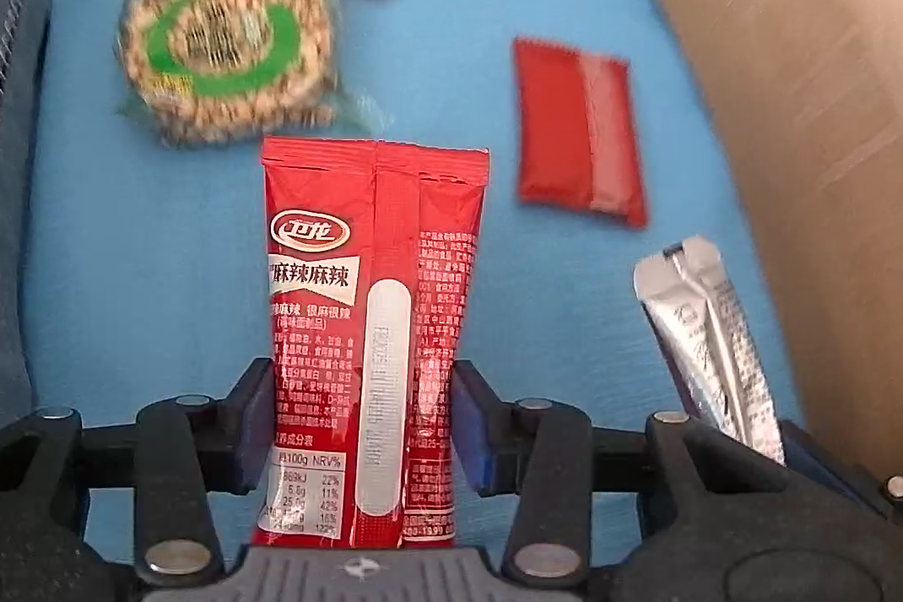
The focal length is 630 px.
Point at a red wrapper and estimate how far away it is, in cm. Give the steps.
Location: (374, 228)
Opposite edges: (274, 341), (454, 349)
Apparent size = sqrt((454 - 274)**2 + (349 - 341)**2) = 180 px
Real size ~ 4.2 cm
Depth = focal length * real size / apparent size = 630 * 4.2 / 180 = 14.7 cm
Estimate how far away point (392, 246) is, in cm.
15.3
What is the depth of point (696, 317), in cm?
15.2
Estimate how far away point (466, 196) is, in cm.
16.2
